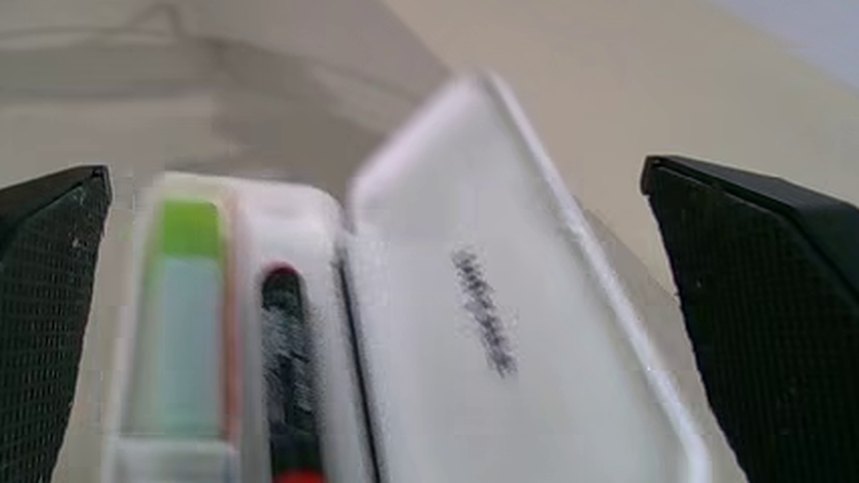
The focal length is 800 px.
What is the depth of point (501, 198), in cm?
26.2
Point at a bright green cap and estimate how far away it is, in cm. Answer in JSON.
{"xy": [190, 230], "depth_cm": 30.7}
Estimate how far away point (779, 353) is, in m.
0.074
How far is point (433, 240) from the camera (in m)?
0.287
